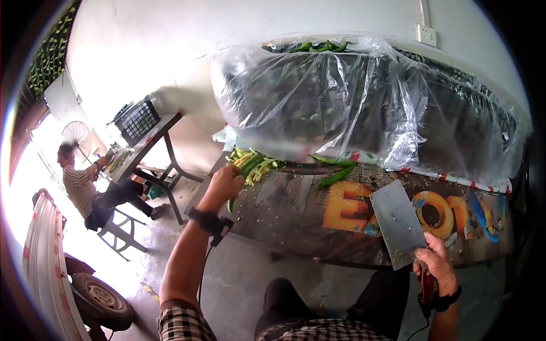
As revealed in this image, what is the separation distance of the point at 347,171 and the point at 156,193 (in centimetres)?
183.3

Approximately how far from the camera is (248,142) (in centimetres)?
53.6

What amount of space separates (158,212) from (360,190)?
1787 millimetres

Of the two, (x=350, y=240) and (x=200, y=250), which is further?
(x=350, y=240)

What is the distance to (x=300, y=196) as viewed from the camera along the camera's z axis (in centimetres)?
42.1

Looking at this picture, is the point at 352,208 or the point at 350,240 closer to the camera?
the point at 350,240

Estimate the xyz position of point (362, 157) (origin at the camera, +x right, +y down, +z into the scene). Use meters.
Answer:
(0.244, -0.049, 0.428)

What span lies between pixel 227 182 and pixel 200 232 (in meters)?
0.115

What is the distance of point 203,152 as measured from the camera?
1.476 m

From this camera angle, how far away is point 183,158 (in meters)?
1.598

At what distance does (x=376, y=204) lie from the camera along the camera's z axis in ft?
1.065

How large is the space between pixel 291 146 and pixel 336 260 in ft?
1.155

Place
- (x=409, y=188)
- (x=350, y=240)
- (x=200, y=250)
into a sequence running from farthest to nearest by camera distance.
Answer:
(x=409, y=188) → (x=350, y=240) → (x=200, y=250)

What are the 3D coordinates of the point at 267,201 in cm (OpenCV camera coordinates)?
(-1.2, 6.4, 43.7)

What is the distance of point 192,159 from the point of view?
5.131 feet

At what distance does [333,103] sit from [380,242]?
0.324 meters

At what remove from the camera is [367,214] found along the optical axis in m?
0.350

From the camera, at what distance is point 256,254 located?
1084mm

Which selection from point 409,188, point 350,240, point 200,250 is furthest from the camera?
point 409,188

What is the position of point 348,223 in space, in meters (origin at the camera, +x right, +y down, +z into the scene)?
(0.166, 0.104, 0.344)

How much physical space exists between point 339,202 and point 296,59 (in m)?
0.347

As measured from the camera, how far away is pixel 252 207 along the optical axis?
433mm
